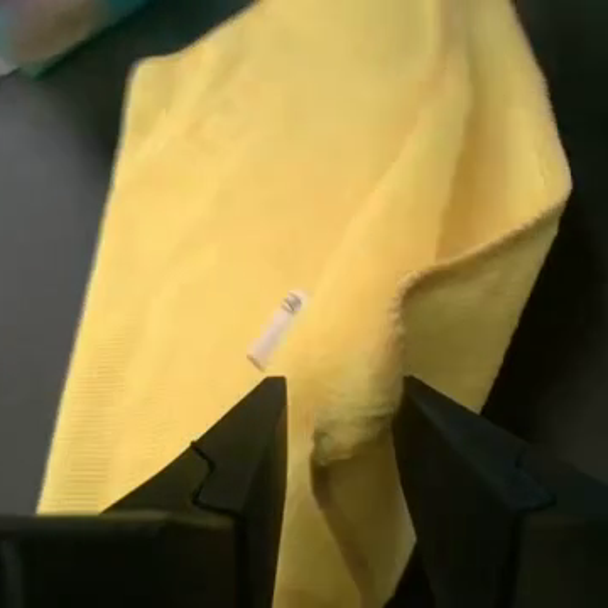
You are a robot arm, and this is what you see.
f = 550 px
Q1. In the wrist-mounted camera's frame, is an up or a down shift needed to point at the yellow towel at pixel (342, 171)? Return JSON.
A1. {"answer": "up"}

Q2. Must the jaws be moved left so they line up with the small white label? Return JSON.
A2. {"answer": true}

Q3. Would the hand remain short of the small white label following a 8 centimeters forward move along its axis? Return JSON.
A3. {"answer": false}

